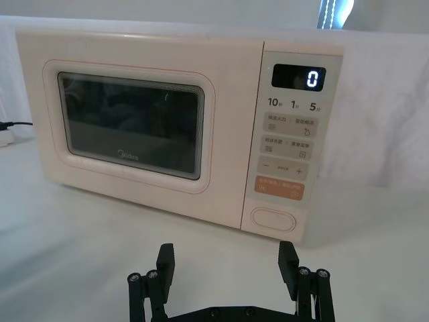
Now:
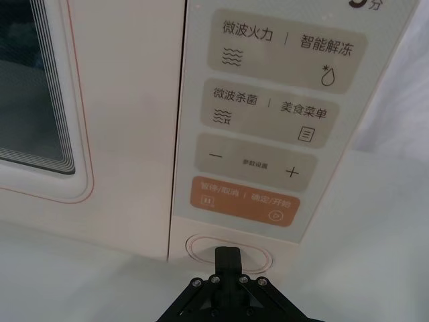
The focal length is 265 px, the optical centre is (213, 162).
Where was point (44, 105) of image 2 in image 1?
[194, 147]
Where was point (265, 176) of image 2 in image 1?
[287, 173]
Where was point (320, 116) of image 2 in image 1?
[306, 146]
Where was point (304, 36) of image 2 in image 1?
[296, 119]
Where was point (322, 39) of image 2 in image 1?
[302, 120]
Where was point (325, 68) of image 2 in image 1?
[305, 129]
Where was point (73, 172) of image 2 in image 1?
[198, 178]
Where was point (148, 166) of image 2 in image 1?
[236, 172]
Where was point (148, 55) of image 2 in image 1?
[241, 127]
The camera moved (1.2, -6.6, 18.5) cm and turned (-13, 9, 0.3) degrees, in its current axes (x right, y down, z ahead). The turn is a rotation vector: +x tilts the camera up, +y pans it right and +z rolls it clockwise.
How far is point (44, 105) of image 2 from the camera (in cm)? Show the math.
Same point in image 1: (194, 147)
Lens distortion: small
With the camera's turn undone = (194, 147) rotated by (13, -9, -0.3) degrees = (149, 84)
Shift in x = 149 - 44 = 105 px
Pixels from centre = 149 - 213 = -64 px
Depth = (focal length * move right - pixels from centre * move ahead) / shift = (265 * 1.2 - (-64) * 18.5) / 105 = (318 - (-1184)) / 105 = 1502 / 105 = 14.3 cm
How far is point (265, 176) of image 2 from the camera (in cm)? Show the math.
Same point in image 1: (287, 173)
Lens distortion: small
With the camera's turn undone = (287, 173) rotated by (13, -9, -0.3) degrees = (244, 112)
Shift in y = 112 - 176 = -64 px
Pixels from centre = 112 - 162 = -50 px
Depth = (focal length * move down - pixels from centre * move ahead) / shift = (265 * (-6.6) - (-50) * 18.5) / (-64) = (-1749 - (-925)) / (-64) = -824 / (-64) = 12.9 cm
